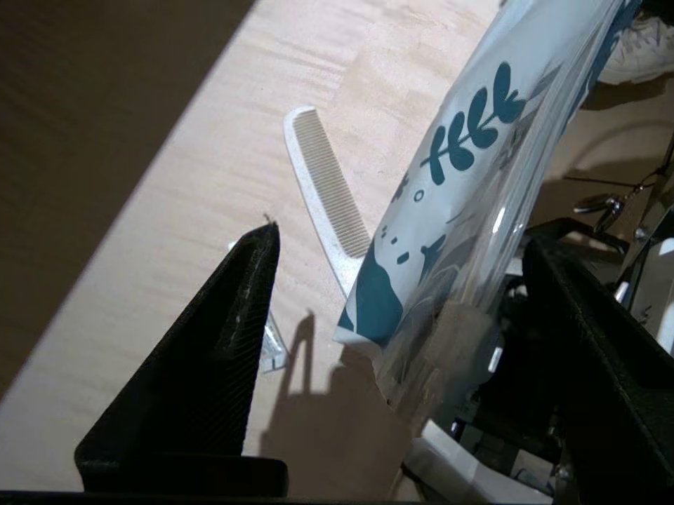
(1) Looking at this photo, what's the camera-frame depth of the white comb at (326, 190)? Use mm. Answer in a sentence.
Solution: The distance between the lens and the white comb at (326, 190) is 271 millimetres.
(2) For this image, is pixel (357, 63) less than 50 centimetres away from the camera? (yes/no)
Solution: yes
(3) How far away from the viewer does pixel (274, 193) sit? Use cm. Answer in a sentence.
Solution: Along the camera's viewing axis, pixel (274, 193) is 27.3 centimetres out.
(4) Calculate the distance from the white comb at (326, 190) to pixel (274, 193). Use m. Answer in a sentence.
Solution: Pixel (274, 193) lies at a distance from the white comb at (326, 190) of about 0.031 metres.
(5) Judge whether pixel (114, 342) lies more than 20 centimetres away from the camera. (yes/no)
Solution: yes
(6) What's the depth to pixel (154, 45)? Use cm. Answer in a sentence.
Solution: Looking through the camera, pixel (154, 45) is about 30.0 centimetres away.
